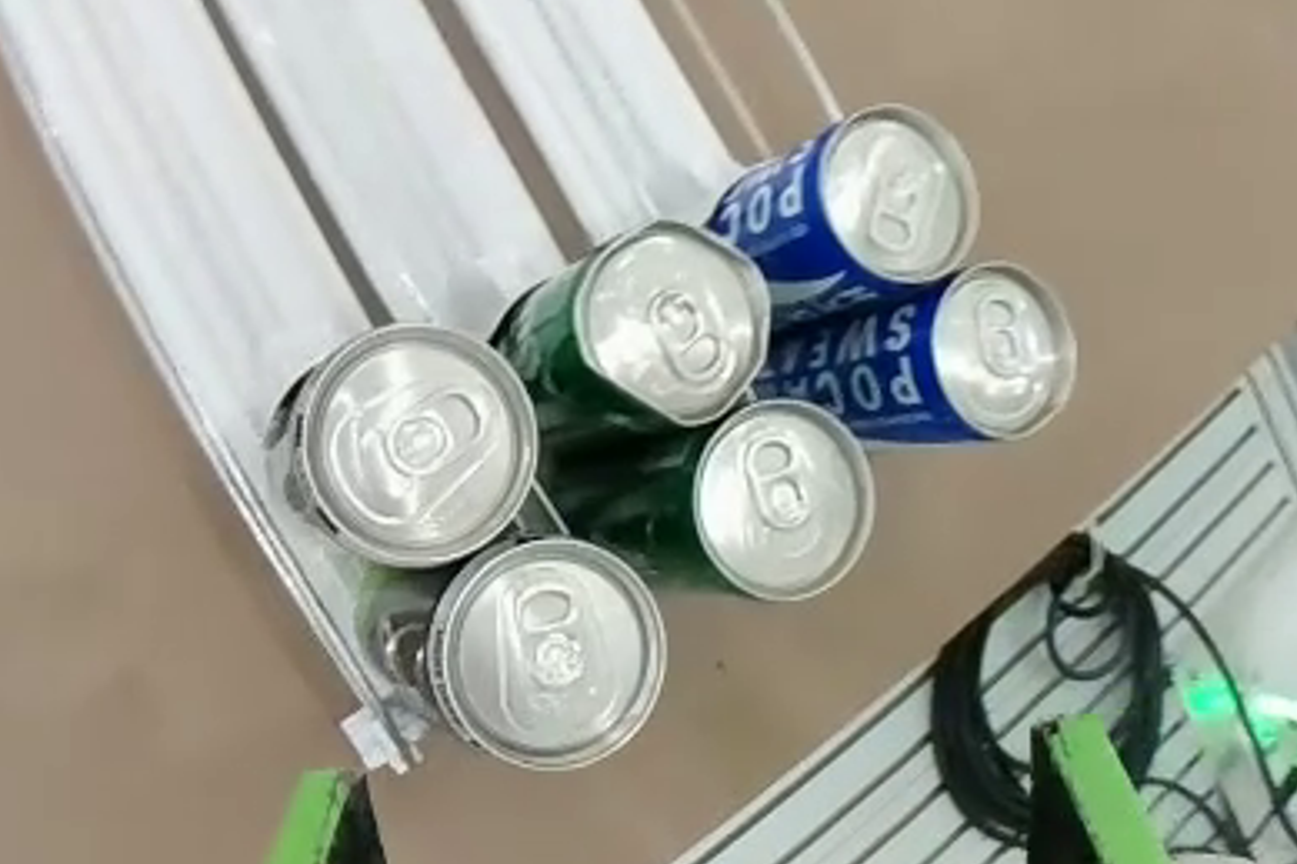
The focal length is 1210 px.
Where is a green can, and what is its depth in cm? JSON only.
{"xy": [645, 341], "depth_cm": 29.1}
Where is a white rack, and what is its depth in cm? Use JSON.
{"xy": [281, 161], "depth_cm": 38.7}
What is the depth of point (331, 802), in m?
0.13
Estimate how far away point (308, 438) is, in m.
0.25
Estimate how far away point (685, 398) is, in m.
0.29
